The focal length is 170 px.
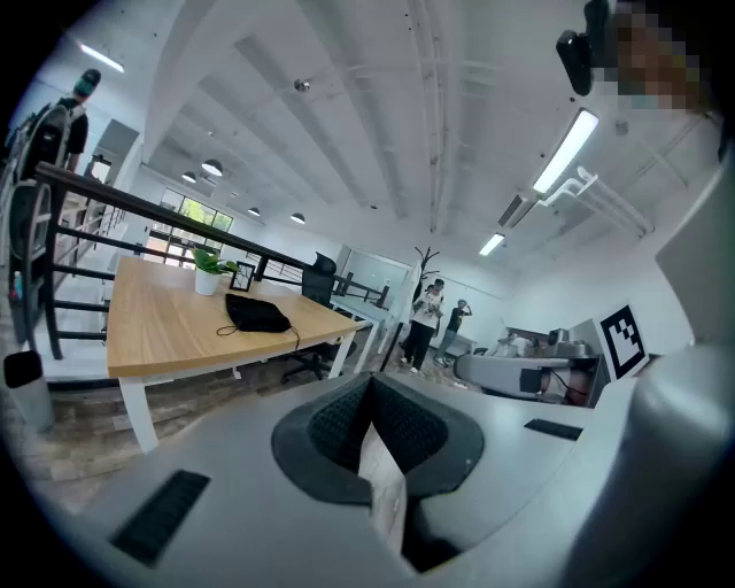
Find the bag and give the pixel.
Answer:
(255,314)

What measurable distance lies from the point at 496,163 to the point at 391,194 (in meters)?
2.645

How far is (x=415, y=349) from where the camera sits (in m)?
2.877

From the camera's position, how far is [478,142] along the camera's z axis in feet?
5.906

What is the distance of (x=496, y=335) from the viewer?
4.329 m

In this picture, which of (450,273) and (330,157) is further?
(450,273)

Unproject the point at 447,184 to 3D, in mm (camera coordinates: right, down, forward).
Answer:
(1558, -2105, 2952)

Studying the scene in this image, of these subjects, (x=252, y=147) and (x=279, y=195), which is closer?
(x=252, y=147)

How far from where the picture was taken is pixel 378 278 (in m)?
5.573

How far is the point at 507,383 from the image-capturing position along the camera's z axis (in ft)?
0.373

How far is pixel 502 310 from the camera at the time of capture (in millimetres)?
4360

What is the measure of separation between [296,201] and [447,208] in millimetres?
5363

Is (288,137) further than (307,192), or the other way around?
(307,192)

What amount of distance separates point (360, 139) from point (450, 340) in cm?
511.2

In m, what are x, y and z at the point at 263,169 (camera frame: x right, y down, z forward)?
(-3.162, -3.660, 4.136)

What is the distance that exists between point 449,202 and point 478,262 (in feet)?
7.026

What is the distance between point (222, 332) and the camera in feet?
1.288

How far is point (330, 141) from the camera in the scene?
10.112 feet
